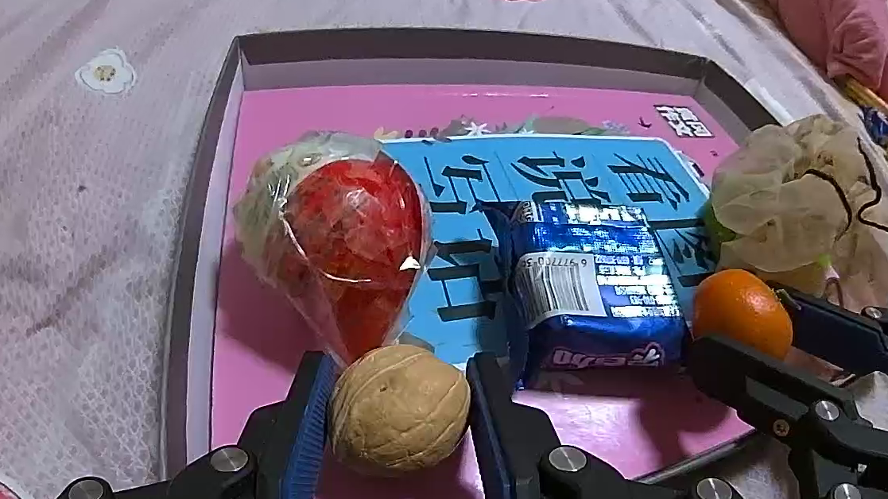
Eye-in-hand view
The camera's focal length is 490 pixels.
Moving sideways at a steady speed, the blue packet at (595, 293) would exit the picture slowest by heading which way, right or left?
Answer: left
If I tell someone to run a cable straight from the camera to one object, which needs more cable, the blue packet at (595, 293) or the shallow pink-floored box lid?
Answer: the shallow pink-floored box lid
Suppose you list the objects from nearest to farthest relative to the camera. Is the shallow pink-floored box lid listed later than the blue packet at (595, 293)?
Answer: yes
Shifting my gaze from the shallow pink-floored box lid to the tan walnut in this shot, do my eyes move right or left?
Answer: left
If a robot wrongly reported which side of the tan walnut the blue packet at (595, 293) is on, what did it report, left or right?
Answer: left
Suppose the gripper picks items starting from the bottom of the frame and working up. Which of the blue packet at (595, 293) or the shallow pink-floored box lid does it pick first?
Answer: the blue packet
